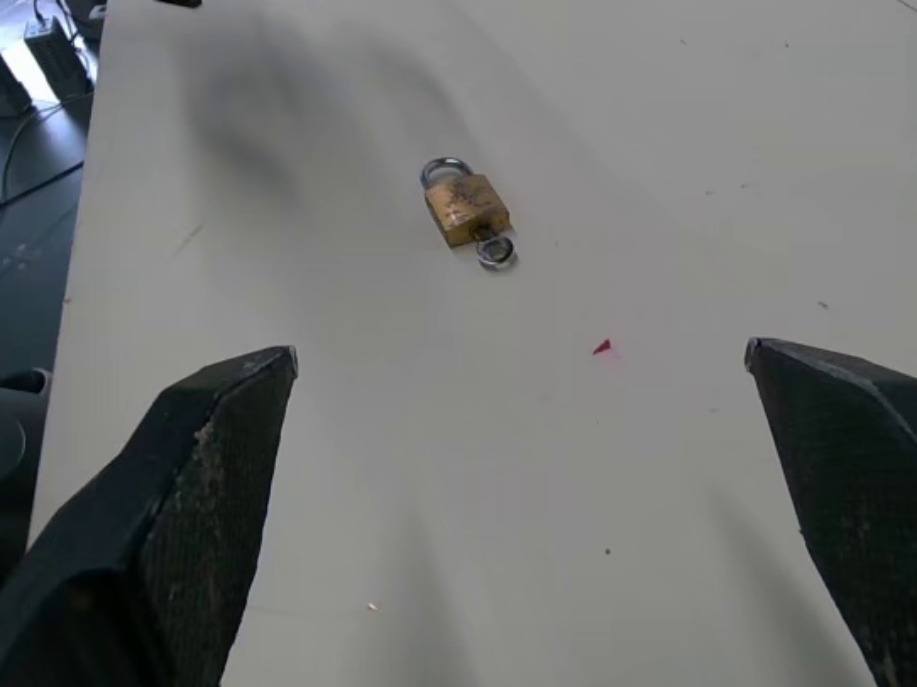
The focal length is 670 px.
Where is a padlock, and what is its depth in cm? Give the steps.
Position in the image: (469, 212)
Edge pixels: (433, 214), (489, 185)
Size in pixels = √((489 − 433)² + (214 − 185)²) = 63 px
True size ≈ 2.3 cm
Depth = focal length × true size ÷ size in pixels = 670 × 2.3 ÷ 63 = 24.5 cm
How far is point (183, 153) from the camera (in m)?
0.278
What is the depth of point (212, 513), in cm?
7.1
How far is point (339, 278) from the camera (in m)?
0.225
